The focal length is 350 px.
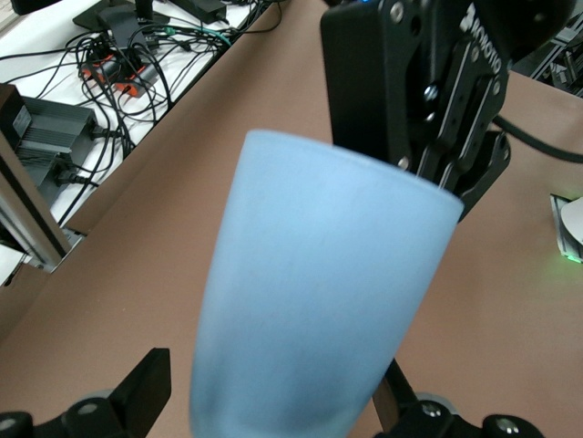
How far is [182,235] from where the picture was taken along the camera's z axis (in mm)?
609

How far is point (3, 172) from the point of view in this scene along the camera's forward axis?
1.236 ft

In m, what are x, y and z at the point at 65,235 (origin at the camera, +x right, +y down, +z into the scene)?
(-0.339, 0.019, 0.517)

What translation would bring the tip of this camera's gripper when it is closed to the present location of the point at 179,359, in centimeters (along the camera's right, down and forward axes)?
(-15.3, 13.1, 33.5)

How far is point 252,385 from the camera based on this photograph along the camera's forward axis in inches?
4.12

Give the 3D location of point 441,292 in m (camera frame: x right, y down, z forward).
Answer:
(0.277, 0.131, 0.662)

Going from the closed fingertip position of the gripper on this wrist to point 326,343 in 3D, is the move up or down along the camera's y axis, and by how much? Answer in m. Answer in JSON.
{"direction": "up", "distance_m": 0.029}

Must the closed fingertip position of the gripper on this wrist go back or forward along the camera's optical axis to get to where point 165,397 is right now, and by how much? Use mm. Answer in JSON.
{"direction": "back", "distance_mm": 19}

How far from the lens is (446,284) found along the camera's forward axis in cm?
67.4

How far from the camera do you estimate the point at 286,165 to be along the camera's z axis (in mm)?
91

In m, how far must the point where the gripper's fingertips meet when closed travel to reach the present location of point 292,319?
0.077

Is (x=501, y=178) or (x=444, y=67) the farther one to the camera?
(x=501, y=178)

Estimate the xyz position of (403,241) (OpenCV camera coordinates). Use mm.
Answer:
(29, 5, 93)

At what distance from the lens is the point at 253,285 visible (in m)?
0.099

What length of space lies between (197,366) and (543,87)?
1.541 meters

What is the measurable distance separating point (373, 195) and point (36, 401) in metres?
0.542

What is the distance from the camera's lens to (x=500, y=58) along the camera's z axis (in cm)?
13.6

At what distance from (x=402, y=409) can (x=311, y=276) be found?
0.057 meters

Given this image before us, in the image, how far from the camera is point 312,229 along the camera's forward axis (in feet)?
0.297

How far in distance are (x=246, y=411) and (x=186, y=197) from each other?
0.587 m

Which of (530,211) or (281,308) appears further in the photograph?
(530,211)

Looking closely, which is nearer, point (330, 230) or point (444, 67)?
point (330, 230)

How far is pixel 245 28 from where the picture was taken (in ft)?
3.306

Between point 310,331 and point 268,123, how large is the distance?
0.766 metres

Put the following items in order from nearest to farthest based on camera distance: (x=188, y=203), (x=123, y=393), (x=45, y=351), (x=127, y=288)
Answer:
(x=123, y=393), (x=45, y=351), (x=127, y=288), (x=188, y=203)

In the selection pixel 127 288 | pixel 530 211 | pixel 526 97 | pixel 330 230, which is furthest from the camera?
pixel 526 97

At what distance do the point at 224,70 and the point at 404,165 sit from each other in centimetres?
88.2
